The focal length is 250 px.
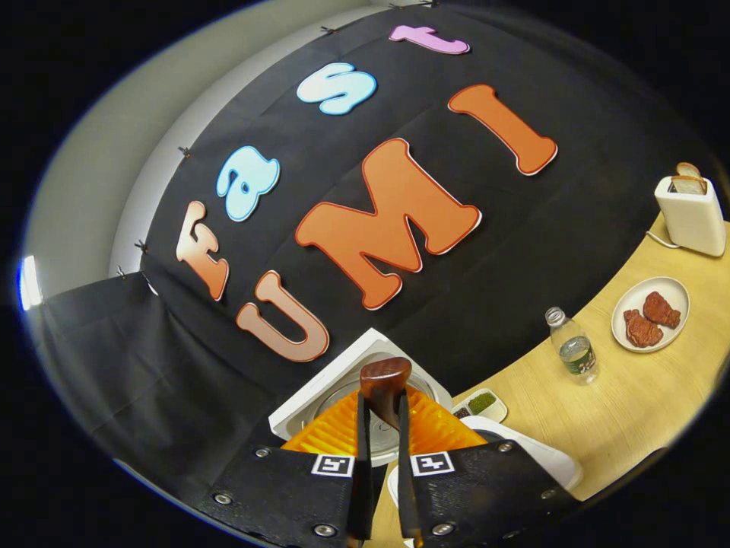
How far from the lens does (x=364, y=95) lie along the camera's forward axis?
1.525 feet

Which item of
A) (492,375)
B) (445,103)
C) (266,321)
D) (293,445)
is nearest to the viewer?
(293,445)

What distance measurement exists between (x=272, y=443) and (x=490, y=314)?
2.775 feet

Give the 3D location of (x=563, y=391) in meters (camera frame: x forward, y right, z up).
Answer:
(0.318, 0.405, -0.275)

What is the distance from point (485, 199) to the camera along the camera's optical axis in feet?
1.566

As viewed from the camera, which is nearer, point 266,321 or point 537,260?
point 537,260

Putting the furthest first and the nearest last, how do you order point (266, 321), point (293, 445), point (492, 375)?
point (266, 321)
point (492, 375)
point (293, 445)

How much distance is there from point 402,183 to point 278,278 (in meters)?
0.427

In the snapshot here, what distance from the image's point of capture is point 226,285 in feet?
2.346

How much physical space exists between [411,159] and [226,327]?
0.860 metres

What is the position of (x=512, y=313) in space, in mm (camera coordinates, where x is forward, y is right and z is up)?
(528, 369, -111)

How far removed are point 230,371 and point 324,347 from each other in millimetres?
462

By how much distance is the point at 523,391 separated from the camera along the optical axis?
419 mm

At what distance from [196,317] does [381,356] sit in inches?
34.62

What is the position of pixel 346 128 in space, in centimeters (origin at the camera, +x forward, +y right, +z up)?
(50.3, -5.2, 40.8)

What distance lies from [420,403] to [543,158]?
639 millimetres

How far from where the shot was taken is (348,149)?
516 millimetres

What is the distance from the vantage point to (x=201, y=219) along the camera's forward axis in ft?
2.221

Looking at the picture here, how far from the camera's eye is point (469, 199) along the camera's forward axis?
1.594 feet

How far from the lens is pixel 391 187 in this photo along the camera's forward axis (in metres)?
0.514

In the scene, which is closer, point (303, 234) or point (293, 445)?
point (293, 445)

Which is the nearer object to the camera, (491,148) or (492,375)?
(491,148)

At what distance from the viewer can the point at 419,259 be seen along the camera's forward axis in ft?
1.786
